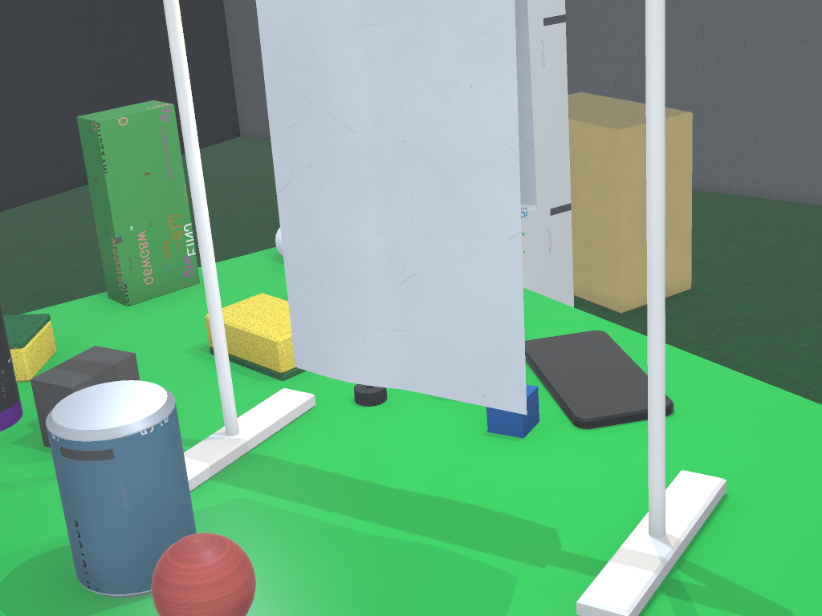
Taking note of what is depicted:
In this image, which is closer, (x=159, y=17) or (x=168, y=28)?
(x=168, y=28)

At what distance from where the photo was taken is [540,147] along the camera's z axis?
2429mm

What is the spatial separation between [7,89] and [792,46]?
2820 mm

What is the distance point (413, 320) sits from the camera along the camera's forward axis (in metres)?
0.74

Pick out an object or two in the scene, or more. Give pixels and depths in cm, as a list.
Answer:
- gear (369, 395): 93.5 cm
- box (139, 200): 116.9 cm

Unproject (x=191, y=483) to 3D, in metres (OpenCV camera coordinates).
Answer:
(-0.149, 0.119, 0.830)

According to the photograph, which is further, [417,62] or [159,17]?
[159,17]

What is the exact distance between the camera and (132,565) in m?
0.71

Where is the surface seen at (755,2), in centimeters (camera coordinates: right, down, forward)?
(109.6, -97.1, 389.9)

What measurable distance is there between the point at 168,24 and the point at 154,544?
323 millimetres

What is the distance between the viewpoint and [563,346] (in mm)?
997

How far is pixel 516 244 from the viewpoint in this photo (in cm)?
68.8

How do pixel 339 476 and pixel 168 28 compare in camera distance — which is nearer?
pixel 168 28

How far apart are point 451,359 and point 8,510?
32.7 centimetres

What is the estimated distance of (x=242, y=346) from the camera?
1.02 m

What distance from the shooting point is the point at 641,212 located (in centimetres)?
318.1

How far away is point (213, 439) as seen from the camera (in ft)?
2.88

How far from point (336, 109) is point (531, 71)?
1.70 metres
